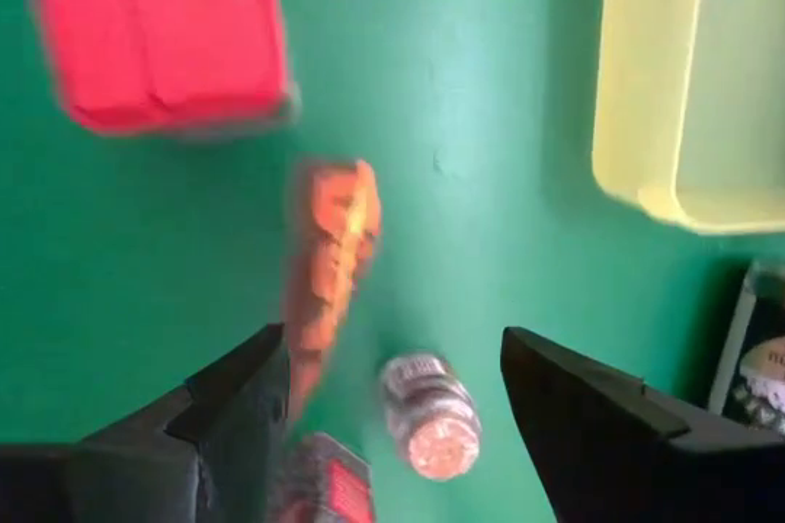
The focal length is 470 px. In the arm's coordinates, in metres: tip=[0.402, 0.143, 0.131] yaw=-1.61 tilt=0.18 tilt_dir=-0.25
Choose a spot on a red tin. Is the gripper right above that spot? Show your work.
Red tin: pixel (326, 493)
Where the gripper would land: (366, 253)
Gap right in the image ≈ -0.021 m
Gap up in the image ≈ -0.108 m
Image right, in the arm's axes = (cos(yaw), sin(yaw)) = (cos(-1.61), sin(-1.61)) = (-0.039, -0.999)
Image up, in the arm's axes = (-sin(yaw), cos(yaw)) = (0.999, -0.039)
Move = gap right * image right + gap up * image up = -0.021 * (-0.039, -0.999) + (-0.108) * (0.999, -0.039) = (-0.107, 0.025) m
New position = tip + move = (0.402, 0.143) + (-0.107, 0.025) = (0.295, 0.168) m
Length of the move = sqrt((-0.107)^2 + 0.025^2) = 0.110 m
Lined up (within 0.02 m)? 0.110 >= 0.02, so no
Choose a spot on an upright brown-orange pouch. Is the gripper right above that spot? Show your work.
Upright brown-orange pouch: pixel (326, 276)
Where the gripper would land: (366, 253)
Gap right in the image ≈ -0.018 m
Gap up in the image ≈ 0.009 m (as if seen from straight overhead; perspective puts the point's pixel below the landing spot)
Image right, in the arm's axes = (cos(yaw), sin(yaw)) = (cos(-1.61), sin(-1.61)) = (-0.039, -0.999)
Image up, in the arm's axes = (-sin(yaw), cos(yaw)) = (0.999, -0.039)
Move = gap right * image right + gap up * image up = -0.018 * (-0.039, -0.999) + 0.009 * (0.999, -0.039) = (0.010, 0.018) m
New position = tip + move = (0.402, 0.143) + (0.010, 0.018) = (0.412, 0.161) m
Length of the move = sqrt(0.010^2 + 0.018^2) = 0.021 m
Lined up (within 0.02 m)? 0.021 >= 0.02, so no
